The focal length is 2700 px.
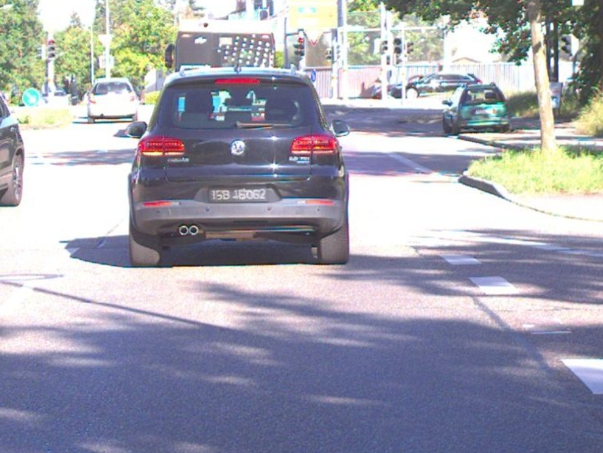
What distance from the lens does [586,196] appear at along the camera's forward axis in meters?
35.4

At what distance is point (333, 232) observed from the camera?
70.7 ft

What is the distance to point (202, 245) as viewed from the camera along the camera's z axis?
22.0m

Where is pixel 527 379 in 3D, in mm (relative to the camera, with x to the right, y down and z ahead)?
(1186, 794, 14202)

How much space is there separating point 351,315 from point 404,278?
3431 mm

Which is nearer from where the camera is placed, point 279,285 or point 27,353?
point 27,353

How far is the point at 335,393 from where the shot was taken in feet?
45.1

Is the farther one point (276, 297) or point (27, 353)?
point (276, 297)

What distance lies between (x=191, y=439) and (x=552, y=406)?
201 cm

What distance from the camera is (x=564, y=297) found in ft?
63.1

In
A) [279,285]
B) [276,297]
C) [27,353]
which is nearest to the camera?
[27,353]

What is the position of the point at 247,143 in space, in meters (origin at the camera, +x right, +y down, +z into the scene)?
(-0.44, -0.66, 21.49)

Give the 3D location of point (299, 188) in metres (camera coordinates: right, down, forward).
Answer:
(-0.01, -0.30, 21.35)

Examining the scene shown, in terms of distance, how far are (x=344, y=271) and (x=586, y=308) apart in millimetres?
4032

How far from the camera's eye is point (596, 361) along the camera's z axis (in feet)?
49.6

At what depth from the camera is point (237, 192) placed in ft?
70.5

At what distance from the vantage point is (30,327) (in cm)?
1744

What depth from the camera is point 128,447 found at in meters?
11.7

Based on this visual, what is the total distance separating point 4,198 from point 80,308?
1334 centimetres

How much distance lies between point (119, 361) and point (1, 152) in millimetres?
16715

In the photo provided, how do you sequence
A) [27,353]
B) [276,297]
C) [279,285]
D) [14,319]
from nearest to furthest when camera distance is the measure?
[27,353]
[14,319]
[276,297]
[279,285]

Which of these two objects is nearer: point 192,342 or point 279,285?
point 192,342

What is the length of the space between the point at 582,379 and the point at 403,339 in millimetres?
2350
